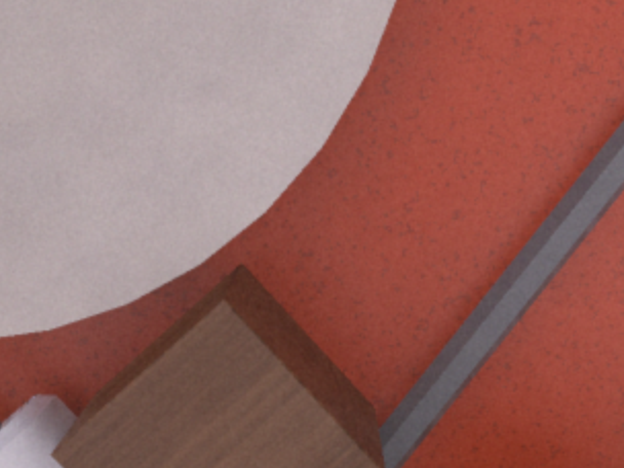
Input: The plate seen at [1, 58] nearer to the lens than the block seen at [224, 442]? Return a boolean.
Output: false
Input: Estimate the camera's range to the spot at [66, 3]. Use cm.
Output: 20.3 cm or so.
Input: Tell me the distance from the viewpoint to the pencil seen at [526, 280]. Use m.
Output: 0.204 m or so.
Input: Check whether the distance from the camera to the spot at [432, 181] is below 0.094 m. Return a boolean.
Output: false
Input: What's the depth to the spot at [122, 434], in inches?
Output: The depth is 6.9 in.
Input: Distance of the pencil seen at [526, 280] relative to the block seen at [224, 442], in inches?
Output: approx 2.6 in
